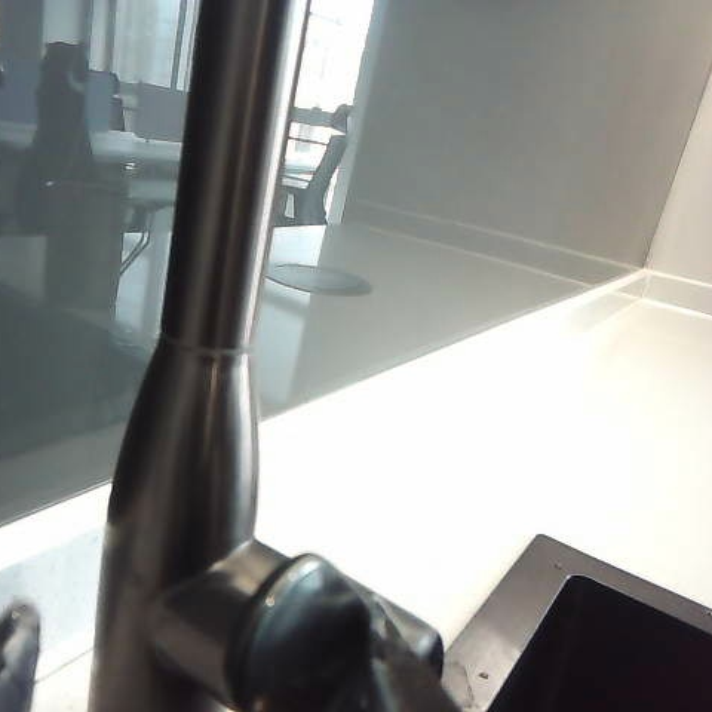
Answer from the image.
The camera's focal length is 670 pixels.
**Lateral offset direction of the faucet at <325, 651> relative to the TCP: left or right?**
Right

